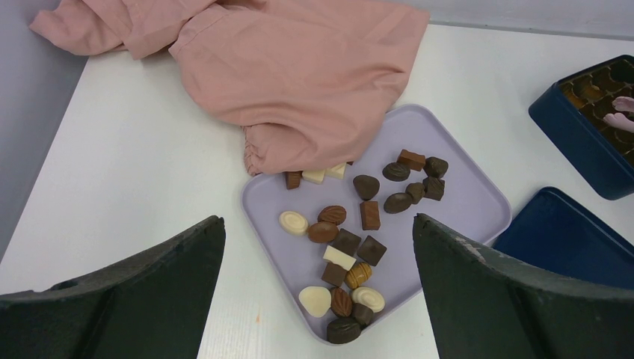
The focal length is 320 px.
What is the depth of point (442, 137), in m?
0.474
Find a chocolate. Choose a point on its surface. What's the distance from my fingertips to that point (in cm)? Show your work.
Where the fingertips would meet: at (317, 221), depth ≈ 14.9 cm
Chocolate: at (371, 252), depth ≈ 37.4 cm
Ahead = object depth - fingertip depth = 37.4 - 14.9 = 22.5 cm
Right of the fingertips ≈ 5.9 cm
Down from the fingertips ≈ 6.5 cm
Distance = √(ahead² + right² + down²) = √(22.5² + 5.9² + 6.5²) = 24.2 cm
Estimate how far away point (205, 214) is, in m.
0.395
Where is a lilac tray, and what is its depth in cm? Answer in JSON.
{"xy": [472, 209], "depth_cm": 42.8}
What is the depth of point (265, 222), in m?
0.394
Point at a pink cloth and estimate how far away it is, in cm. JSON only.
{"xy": [296, 65], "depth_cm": 44.8}
